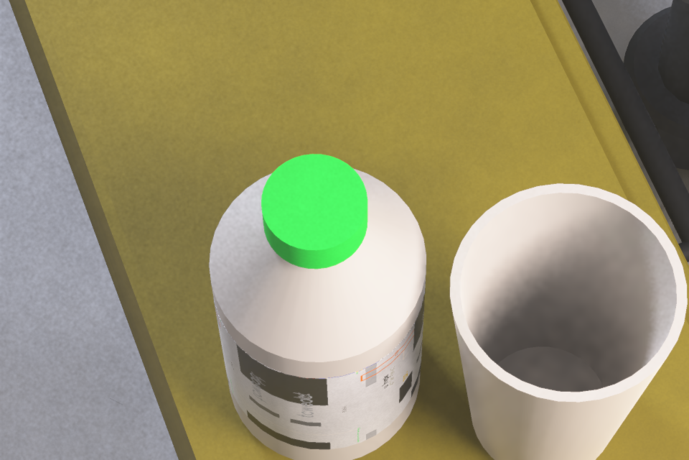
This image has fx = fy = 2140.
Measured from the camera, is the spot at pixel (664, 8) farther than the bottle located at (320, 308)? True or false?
true
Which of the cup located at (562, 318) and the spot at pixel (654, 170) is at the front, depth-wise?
cup located at (562, 318)
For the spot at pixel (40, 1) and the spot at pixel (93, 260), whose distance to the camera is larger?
spot at pixel (93, 260)
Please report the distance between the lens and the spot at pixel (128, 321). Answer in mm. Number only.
893
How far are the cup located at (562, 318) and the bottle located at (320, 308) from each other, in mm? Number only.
118
